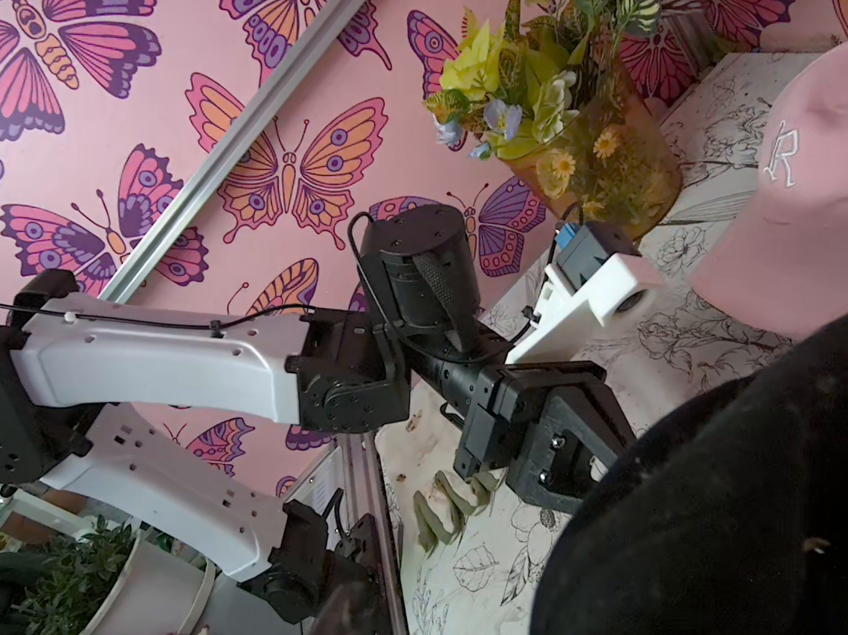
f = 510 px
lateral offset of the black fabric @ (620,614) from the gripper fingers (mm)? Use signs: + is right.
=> +22
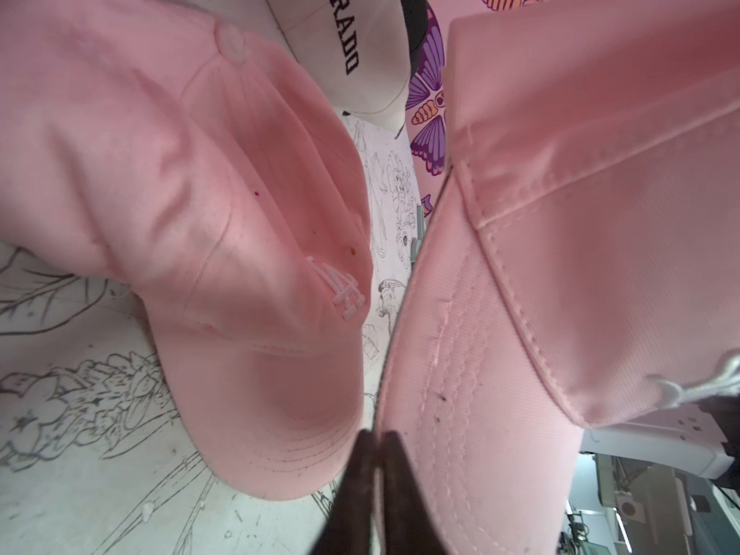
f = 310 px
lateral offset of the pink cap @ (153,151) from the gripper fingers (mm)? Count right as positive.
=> -62
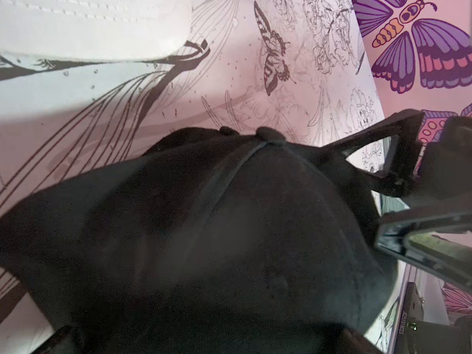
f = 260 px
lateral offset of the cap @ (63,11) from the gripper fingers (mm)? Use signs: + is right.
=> -64
